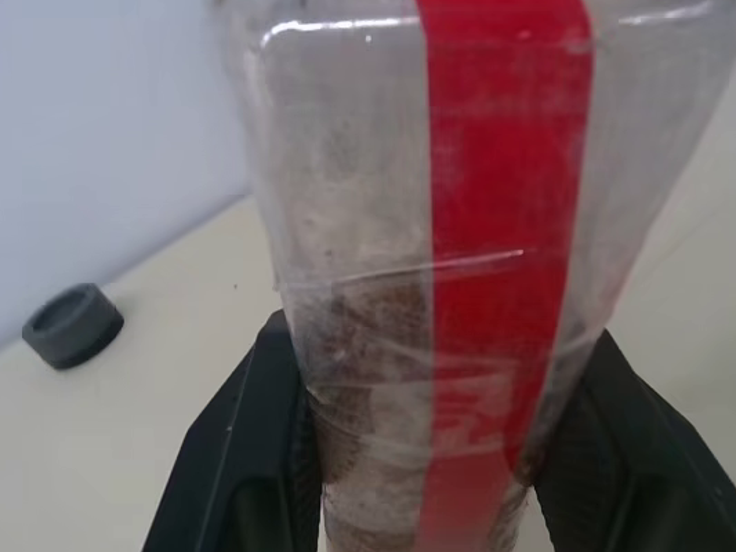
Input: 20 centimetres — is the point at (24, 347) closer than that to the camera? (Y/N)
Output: N
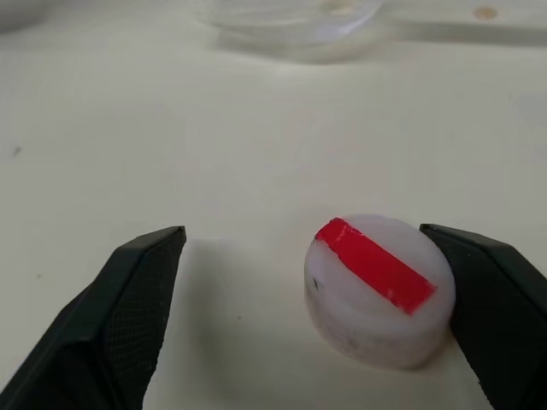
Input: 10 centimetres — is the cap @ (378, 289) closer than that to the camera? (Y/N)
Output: Y
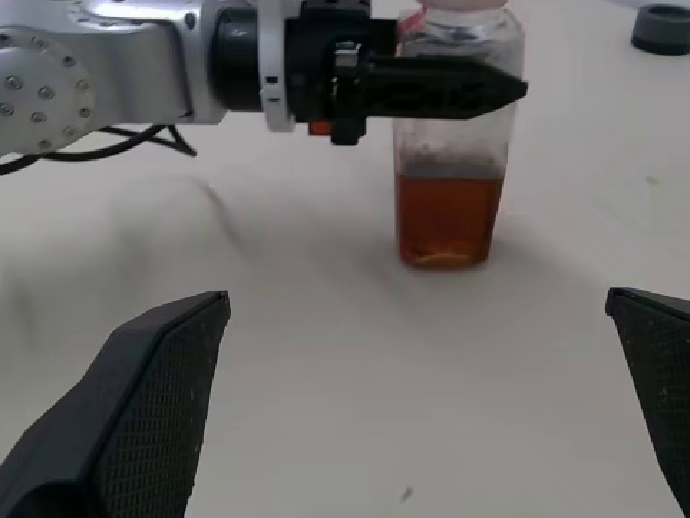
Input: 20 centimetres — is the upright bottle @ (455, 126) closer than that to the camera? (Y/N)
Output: N
